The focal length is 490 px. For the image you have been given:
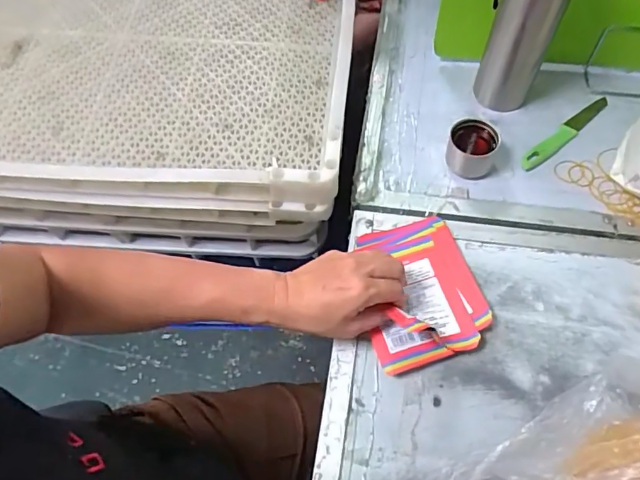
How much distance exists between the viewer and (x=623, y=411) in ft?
1.353

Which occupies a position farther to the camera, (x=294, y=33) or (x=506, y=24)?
(x=294, y=33)

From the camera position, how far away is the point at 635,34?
64.3cm

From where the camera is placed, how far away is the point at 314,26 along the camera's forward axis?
725mm

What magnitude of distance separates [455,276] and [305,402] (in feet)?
0.833

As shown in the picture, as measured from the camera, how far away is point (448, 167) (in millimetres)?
629

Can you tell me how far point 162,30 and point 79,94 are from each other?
153 mm

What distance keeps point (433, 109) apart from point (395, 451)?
1.462 feet

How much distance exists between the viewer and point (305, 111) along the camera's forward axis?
66.0 centimetres

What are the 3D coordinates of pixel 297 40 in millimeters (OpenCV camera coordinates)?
(-32, -293, 722)

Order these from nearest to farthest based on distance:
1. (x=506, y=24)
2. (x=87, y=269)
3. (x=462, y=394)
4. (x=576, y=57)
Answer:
(x=87, y=269), (x=462, y=394), (x=506, y=24), (x=576, y=57)

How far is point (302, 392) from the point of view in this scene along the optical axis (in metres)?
0.645

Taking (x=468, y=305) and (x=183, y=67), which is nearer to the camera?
(x=468, y=305)

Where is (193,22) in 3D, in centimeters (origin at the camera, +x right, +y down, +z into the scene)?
(-18.5, -32.0, 73.6)

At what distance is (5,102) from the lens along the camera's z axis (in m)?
0.674

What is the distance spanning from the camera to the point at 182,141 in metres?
0.641

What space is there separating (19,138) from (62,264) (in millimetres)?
320

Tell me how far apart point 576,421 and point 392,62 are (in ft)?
1.737

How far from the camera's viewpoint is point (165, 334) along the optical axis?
1.187 meters

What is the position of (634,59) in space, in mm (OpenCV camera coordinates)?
(449, -258, 672)

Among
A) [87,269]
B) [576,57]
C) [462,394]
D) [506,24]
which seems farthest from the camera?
[576,57]

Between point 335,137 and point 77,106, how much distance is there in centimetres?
35.2

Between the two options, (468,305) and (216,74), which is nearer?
(468,305)
